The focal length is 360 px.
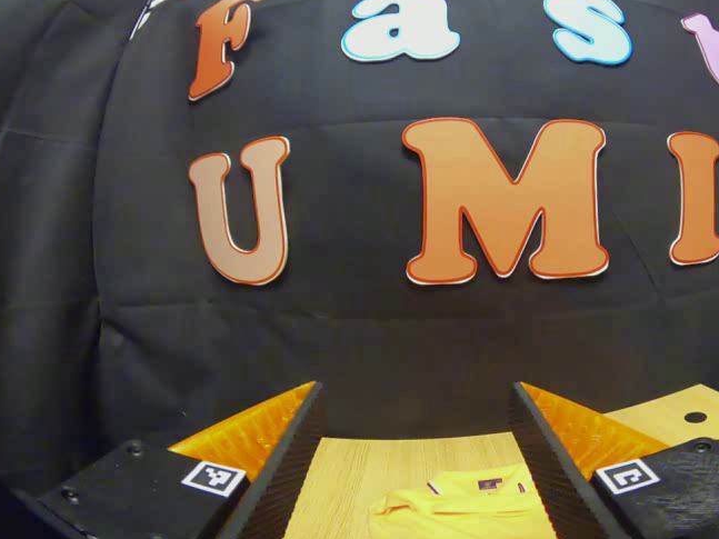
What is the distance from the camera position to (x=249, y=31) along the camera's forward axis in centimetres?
60.6

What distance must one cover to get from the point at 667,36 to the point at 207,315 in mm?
1250

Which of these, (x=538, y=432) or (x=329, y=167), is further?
(x=329, y=167)

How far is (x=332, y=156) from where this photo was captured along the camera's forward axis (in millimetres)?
614

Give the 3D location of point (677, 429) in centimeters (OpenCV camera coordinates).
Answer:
(61.4, 40.5, 43.2)

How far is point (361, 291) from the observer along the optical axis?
635 mm

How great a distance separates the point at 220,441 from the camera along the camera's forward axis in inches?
3.70

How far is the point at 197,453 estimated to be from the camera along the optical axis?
84 millimetres

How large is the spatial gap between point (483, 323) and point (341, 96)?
554 mm

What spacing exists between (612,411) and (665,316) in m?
0.266

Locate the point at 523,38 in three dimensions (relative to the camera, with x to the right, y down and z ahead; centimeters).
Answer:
(31.3, -52.7, 51.4)

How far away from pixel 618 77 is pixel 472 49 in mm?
313

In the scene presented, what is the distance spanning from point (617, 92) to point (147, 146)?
1031 millimetres

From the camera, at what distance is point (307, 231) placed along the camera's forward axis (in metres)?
0.639

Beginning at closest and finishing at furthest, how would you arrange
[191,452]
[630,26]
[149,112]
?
[191,452], [630,26], [149,112]

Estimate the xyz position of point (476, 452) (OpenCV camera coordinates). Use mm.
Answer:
(208, 415, 585)

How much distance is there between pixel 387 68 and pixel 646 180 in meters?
0.561

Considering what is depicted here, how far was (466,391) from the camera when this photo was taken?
0.639 m

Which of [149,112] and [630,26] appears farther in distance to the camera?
[149,112]

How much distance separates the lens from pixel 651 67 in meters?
0.427

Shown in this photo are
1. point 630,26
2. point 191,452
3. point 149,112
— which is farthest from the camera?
point 149,112

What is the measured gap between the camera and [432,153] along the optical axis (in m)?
0.568
